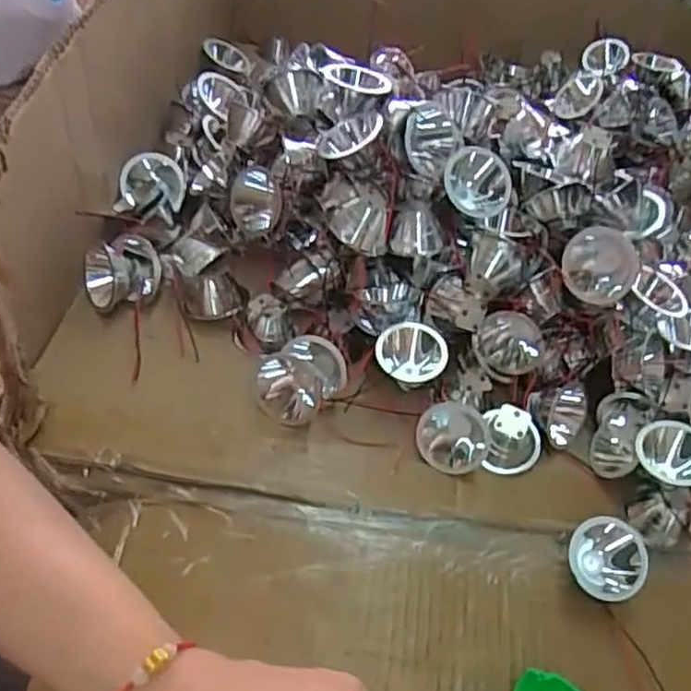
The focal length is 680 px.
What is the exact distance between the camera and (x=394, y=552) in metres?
0.363

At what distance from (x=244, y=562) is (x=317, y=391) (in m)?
0.110

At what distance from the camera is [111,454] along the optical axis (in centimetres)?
37.2

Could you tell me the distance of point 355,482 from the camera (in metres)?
0.382

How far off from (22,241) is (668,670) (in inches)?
15.80

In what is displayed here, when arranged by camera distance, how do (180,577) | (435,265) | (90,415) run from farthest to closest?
(435,265) → (90,415) → (180,577)

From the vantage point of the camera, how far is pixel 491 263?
401mm

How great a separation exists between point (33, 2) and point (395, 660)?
1.381 m

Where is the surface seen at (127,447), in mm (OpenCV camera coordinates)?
(-115, 58, 375)

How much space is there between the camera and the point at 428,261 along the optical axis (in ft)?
1.410

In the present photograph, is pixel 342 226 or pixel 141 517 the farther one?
pixel 342 226

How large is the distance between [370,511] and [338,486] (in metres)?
0.023

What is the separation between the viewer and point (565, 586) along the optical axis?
0.356 metres

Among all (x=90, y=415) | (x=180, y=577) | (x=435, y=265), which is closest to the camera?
(x=180, y=577)

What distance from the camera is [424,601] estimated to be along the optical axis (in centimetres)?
34.5

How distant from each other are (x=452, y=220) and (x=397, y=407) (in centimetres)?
13.2

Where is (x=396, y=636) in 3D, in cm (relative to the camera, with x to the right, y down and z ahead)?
(2.7, 14.9, 33.2)

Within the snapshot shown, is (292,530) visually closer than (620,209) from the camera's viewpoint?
Yes

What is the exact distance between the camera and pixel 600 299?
384 mm

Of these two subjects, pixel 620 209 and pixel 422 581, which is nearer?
pixel 422 581

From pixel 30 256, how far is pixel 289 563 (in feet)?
0.696

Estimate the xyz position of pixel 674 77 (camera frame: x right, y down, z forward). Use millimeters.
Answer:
(281, -223, 574)

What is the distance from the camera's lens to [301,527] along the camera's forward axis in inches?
14.52
